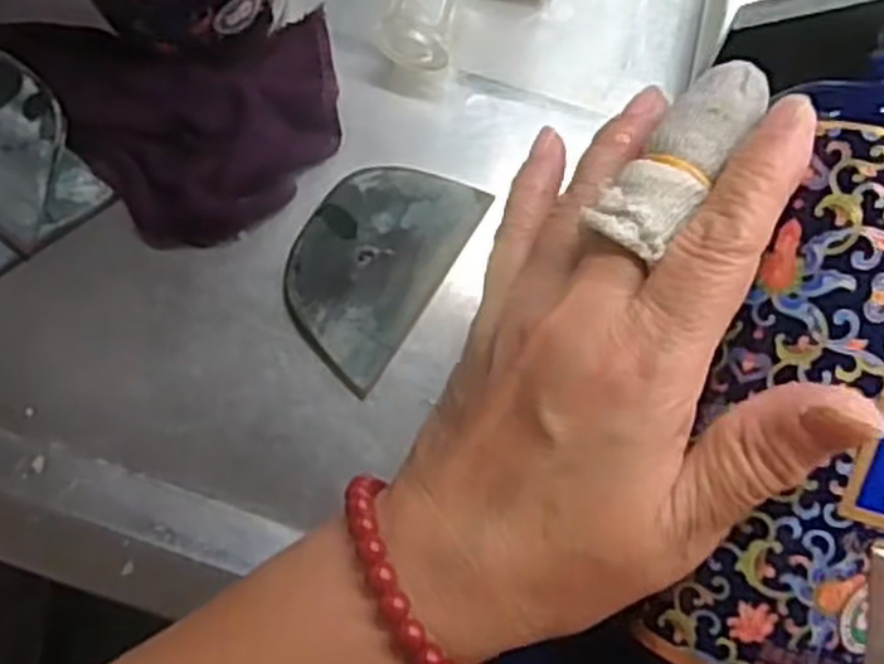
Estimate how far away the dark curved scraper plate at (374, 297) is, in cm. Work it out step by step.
Edge pixels: (470, 184), (340, 382)
Actual size ≈ 9.2 cm
Apparent size = √((470 - 340)² + (382 - 184)²) = 237 px
Focal length ≈ 970 px
Depth = focal length × actual size / apparent size = 970 × 9.2 / 237 = 37.7 cm
